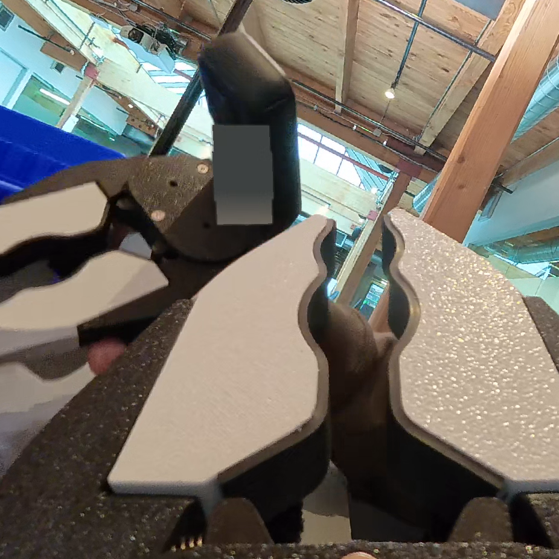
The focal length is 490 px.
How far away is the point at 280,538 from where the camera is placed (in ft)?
0.85

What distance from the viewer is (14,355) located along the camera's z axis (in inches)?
8.19

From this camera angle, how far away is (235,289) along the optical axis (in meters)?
0.10

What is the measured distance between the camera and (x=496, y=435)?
0.215 ft
